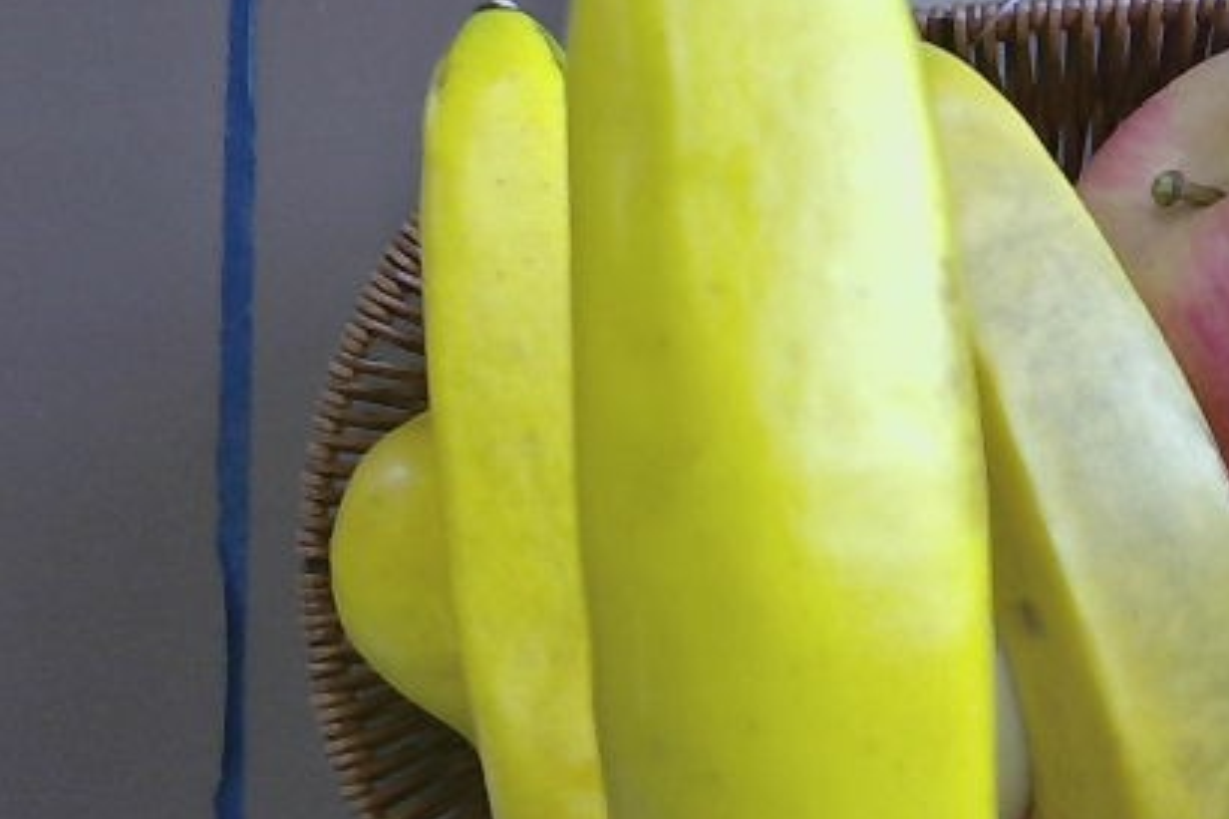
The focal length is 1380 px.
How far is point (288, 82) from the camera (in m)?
0.38
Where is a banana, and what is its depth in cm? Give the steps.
Pixel: (778, 458)
Edge pixels: (575, 361), (960, 342)
Apparent size = sqrt((960 - 575)^2 + (361 - 342)^2) = 385 px
Physical size: about 2.9 cm
Depth = focal length * physical size / apparent size = 1380 * 2.9 / 385 = 10.4 cm
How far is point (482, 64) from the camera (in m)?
0.25
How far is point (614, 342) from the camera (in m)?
0.10
